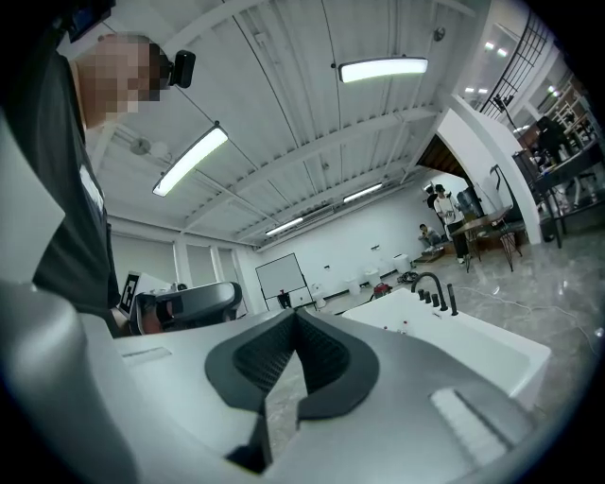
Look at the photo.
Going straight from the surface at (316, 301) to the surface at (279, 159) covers 12.8 ft.
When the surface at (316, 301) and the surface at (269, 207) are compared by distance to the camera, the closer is the surface at (269, 207).
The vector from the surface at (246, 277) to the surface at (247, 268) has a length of 1.1 ft.
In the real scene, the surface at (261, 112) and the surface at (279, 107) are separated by 0.7 ft, point to point.
